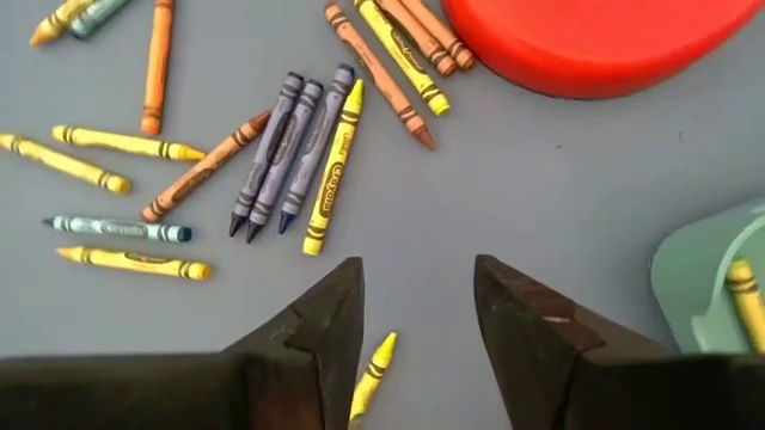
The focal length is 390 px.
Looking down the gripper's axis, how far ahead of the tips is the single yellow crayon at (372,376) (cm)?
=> around 5.9 cm
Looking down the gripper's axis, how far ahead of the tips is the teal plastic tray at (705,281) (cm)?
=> around 1.8 cm
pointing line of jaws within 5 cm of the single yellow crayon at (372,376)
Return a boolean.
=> false
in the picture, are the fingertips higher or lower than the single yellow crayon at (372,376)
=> higher
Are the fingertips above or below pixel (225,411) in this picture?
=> above
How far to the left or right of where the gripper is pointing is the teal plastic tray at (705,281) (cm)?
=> 9.9 cm to the right
